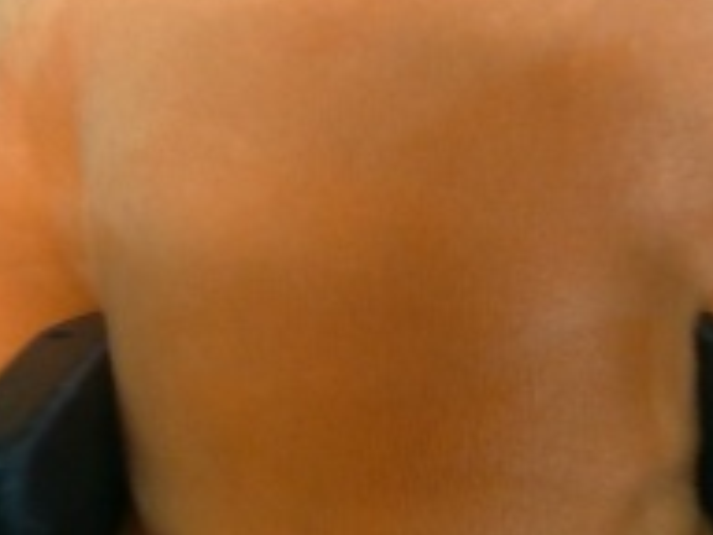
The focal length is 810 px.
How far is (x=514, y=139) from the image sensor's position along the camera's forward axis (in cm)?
8.1

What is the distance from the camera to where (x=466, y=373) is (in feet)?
0.267

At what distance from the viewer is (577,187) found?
0.082 metres

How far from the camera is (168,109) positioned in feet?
0.259

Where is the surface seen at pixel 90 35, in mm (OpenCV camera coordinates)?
(-26, -22, 79)

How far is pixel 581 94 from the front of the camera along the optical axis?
0.082 metres

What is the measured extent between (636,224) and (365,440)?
1.39 inches

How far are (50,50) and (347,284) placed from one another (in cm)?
3.7

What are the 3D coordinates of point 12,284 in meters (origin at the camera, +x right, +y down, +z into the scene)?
(-0.036, 0.002, 0.084)

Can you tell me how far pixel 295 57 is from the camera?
0.079 metres

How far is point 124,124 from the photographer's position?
0.079m

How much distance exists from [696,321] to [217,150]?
54mm

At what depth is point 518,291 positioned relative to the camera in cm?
8.2

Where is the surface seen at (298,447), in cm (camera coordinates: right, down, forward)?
(-0.6, 1.8, 8.1)

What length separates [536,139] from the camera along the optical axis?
0.082 m

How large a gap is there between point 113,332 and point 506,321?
41mm

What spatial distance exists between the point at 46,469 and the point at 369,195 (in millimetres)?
39

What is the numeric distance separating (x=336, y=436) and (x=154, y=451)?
0.064 feet
